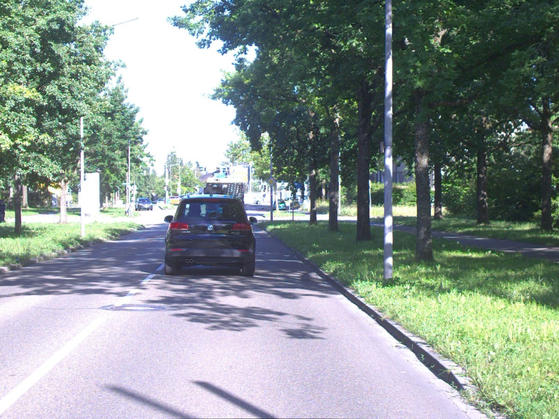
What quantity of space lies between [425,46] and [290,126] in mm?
39597

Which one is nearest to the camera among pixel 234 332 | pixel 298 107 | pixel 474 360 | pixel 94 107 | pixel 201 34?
pixel 474 360

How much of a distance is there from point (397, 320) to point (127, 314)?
3.94 meters

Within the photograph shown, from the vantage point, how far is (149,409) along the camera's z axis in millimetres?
8871

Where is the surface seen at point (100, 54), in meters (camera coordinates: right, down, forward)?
(-5.74, -4.92, 38.22)

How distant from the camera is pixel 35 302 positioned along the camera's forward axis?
19.0 m

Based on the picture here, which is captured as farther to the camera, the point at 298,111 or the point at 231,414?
the point at 298,111

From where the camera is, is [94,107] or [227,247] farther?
[94,107]

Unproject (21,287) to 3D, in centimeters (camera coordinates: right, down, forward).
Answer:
(-494, 148, 2283)

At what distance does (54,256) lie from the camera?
33650mm

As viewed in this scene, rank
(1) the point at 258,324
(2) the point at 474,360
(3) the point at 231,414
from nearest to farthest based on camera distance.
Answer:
(3) the point at 231,414 < (2) the point at 474,360 < (1) the point at 258,324

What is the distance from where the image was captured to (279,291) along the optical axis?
21604mm

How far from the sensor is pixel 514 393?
30.0ft

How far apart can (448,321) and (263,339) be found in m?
2.23

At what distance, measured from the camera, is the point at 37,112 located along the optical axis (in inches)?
1403

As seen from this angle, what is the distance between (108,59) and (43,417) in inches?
1287

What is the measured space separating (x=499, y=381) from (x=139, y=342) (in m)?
4.77

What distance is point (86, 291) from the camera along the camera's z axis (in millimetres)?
21363

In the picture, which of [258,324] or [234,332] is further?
[258,324]

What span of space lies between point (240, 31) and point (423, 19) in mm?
6222

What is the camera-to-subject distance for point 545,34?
23.7 metres

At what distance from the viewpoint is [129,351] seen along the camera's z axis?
40.6 ft

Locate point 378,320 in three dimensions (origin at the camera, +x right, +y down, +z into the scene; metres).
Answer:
(1.35, 1.50, 16.32)
